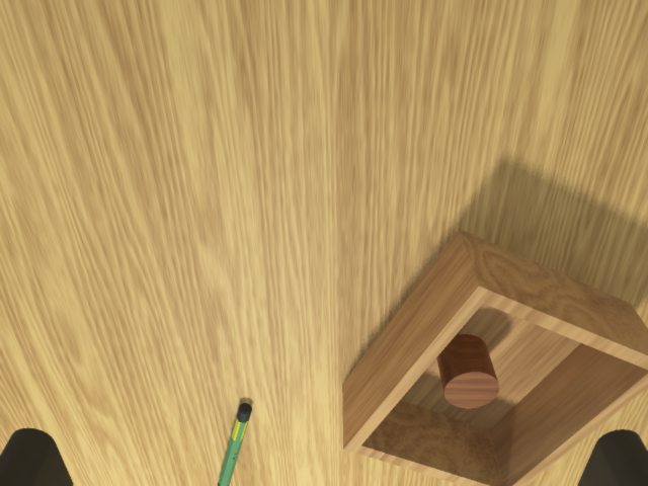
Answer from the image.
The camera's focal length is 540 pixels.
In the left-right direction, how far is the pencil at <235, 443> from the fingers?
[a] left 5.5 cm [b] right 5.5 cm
a

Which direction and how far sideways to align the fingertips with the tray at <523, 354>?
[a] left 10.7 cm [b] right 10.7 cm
b

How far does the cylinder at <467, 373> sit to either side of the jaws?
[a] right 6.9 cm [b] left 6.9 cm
a

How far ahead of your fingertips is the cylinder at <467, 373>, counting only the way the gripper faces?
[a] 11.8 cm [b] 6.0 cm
a

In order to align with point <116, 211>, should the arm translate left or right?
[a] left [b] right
a

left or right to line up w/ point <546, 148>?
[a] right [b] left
a

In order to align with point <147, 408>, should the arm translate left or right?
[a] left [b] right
a

